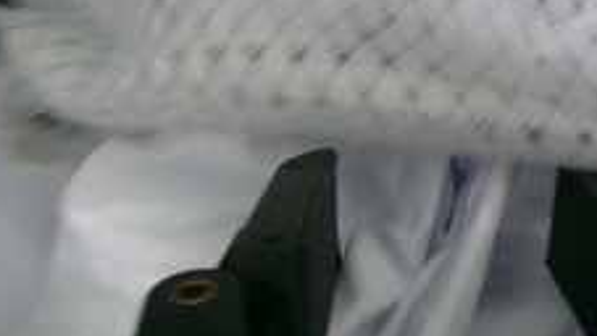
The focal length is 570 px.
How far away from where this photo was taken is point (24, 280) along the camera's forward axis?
0.614ft

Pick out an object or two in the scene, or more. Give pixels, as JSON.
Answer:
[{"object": "mesh laundry bag", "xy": [574, 6]}, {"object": "white garment", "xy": [419, 321]}]

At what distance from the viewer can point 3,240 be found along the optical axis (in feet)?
0.63

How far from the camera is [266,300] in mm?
71

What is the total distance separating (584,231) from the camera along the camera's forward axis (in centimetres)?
8.1

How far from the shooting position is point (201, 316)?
0.06 metres

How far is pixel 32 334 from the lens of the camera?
180 millimetres

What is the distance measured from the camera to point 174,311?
6.5cm

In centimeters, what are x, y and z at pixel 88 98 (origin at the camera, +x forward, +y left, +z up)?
(11.1, 3.7, 1.3)

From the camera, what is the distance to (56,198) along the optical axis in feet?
0.64
